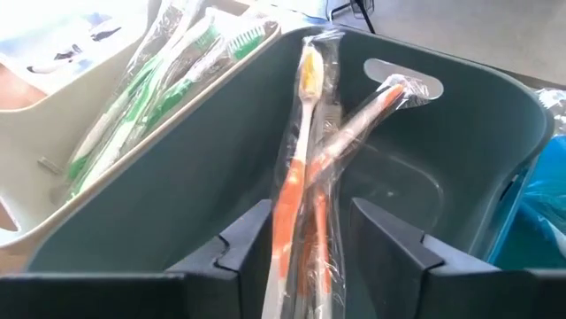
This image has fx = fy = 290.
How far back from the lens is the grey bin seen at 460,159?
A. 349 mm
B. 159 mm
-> B
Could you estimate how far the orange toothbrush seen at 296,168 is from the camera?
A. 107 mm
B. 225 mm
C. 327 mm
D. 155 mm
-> D
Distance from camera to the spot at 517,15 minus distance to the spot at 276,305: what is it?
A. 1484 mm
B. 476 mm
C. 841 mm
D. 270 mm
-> A
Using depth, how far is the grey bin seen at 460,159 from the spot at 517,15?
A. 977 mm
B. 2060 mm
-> B
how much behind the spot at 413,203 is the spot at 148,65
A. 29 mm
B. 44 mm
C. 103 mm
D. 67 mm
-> A
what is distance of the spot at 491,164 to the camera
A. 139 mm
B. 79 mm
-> A
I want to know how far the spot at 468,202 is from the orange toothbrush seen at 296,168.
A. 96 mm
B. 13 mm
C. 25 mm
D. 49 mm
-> A
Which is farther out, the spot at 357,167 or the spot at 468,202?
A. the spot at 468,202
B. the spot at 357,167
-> B
